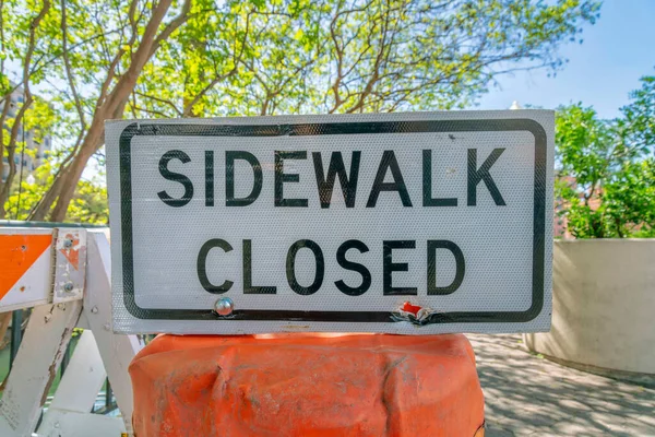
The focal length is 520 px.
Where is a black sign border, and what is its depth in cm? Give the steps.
Position in the image: (335, 131)
Endpoints: (122, 210), (545, 213)
Apparent size = √((545 − 122)² + (213 − 210)²) = 423 px
Physical size ≈ 58.5 cm
Depth = focal length × physical size ÷ apparent size = 520 × 58.5 ÷ 423 = 71.9 cm
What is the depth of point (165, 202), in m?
0.73
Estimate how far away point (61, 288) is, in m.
0.92
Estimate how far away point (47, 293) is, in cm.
88.5
